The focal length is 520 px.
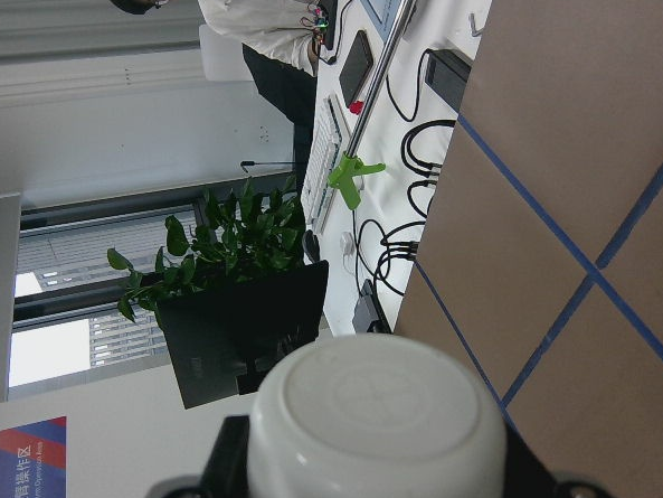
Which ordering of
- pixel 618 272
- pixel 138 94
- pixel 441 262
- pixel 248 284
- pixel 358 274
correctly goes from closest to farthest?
pixel 618 272
pixel 441 262
pixel 248 284
pixel 358 274
pixel 138 94

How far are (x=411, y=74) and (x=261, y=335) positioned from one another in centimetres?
57.4

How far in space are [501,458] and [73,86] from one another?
369.4 cm

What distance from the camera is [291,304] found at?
101.1 centimetres

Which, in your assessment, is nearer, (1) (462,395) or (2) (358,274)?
(1) (462,395)

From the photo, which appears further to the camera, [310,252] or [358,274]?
[310,252]

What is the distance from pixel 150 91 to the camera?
341.4 centimetres

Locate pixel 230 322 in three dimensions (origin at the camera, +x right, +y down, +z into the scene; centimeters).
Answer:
(-19.1, 14.0, 98.5)

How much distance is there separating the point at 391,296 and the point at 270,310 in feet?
0.788

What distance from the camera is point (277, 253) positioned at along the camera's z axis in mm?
2915

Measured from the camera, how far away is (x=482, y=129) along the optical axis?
54.6 cm

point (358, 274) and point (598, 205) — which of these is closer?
point (598, 205)

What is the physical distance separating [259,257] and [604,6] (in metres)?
2.625

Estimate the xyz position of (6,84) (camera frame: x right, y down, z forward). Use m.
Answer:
(-1.967, -0.994, 3.106)

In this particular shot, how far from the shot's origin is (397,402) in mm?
116

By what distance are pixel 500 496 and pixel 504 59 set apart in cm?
46.2

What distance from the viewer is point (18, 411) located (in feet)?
7.885

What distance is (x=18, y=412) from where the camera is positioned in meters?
2.399

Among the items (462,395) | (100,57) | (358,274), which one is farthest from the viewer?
(100,57)

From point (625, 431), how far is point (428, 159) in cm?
47.3

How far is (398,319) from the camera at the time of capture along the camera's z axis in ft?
2.825

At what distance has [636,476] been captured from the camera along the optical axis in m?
0.433

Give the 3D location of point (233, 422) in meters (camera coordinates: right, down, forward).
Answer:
(-0.028, 0.050, 0.149)
